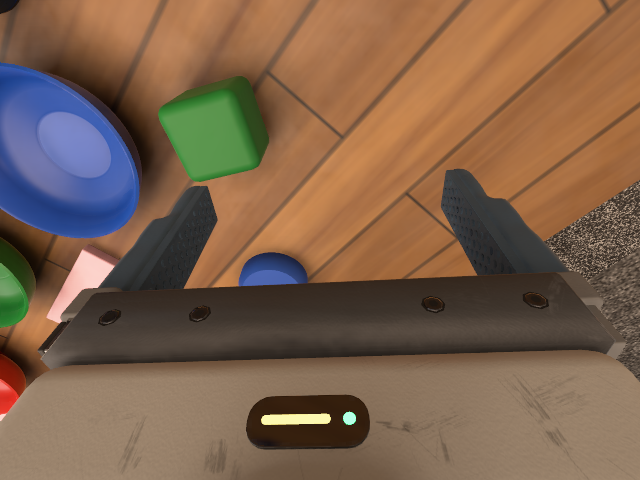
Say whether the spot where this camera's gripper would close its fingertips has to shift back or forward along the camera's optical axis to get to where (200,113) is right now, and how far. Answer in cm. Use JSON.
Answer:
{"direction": "forward", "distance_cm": 5.8}

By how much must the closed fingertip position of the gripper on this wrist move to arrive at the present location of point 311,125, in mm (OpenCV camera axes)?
(-10, -75, 119)

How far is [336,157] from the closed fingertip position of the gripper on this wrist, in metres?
0.145

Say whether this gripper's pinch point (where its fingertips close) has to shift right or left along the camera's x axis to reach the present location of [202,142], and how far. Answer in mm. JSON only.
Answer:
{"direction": "left", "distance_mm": 84}

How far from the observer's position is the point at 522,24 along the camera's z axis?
23.7cm

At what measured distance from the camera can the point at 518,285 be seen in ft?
0.240

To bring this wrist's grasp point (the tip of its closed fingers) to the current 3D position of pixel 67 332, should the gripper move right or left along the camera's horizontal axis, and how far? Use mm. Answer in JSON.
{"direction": "left", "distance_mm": 57}

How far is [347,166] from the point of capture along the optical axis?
30.2 cm

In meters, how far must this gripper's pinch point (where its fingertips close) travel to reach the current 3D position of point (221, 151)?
0.110

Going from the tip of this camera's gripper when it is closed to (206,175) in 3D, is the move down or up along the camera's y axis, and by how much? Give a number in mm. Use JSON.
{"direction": "up", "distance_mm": 26}

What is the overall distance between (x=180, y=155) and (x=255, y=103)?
7.0cm

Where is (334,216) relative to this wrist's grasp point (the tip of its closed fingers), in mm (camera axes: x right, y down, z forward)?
(12, -2, 170)

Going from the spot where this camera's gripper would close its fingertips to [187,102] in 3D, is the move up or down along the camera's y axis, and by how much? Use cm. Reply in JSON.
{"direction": "up", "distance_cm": 6.9}

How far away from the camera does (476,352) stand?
0.206ft

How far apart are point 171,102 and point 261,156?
6.8 centimetres

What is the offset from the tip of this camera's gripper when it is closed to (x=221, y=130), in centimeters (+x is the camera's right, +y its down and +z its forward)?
(-6.9, -5.3, 6.5)

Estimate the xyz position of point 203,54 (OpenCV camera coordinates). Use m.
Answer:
(-0.088, -0.139, 0.252)

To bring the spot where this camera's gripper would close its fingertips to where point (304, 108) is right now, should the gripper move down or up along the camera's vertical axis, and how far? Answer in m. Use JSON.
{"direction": "up", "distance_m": 0.086}

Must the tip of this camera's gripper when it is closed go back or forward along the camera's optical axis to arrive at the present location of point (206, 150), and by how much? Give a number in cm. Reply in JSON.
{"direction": "forward", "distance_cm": 7.3}

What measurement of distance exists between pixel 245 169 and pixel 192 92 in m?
0.065
